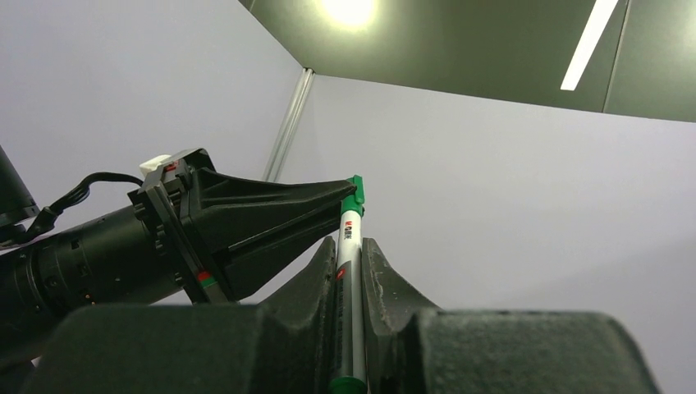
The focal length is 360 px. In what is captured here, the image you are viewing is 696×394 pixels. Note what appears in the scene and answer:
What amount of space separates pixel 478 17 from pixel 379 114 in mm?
803

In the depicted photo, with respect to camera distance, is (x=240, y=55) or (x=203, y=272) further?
(x=240, y=55)

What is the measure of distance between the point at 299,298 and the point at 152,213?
0.121 meters

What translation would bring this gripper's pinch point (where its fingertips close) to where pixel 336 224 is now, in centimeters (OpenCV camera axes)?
(-0.7, -0.5, 4.8)

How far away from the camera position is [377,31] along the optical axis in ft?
4.857

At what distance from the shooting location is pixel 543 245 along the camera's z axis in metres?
0.682

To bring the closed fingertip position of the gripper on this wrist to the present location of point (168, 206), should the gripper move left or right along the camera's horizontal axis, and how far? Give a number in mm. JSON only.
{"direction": "left", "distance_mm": 86}

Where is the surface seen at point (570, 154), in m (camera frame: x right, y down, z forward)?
(0.433, -0.092, 0.698)

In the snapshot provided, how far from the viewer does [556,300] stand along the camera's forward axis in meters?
0.653

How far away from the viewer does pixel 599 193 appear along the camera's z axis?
2.181 feet

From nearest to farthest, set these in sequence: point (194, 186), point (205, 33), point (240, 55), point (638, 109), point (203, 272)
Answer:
point (203, 272) < point (194, 186) < point (205, 33) < point (240, 55) < point (638, 109)

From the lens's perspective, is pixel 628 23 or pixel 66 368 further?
pixel 628 23

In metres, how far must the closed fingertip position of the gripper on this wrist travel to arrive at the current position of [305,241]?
0.050

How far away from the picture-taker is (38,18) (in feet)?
1.576

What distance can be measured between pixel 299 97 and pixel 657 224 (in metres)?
0.837

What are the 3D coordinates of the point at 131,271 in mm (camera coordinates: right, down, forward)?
(-113, 36, 181)

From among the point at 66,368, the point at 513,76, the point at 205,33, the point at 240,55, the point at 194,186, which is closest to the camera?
the point at 66,368

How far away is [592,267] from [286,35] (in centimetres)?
150.6

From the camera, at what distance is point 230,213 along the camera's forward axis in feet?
0.564

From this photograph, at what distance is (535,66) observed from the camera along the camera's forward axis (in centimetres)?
128.6

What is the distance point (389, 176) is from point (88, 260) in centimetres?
70.8

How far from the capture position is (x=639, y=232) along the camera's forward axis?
0.626m

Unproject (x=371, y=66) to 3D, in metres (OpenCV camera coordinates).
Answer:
(0.085, -0.574, 1.517)

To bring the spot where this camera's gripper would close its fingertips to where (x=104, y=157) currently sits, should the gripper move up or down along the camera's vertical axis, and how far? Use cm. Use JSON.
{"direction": "up", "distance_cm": 9.1}

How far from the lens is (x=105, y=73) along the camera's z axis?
56.6cm

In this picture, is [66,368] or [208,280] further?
[208,280]

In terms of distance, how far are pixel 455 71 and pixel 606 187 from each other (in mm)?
908
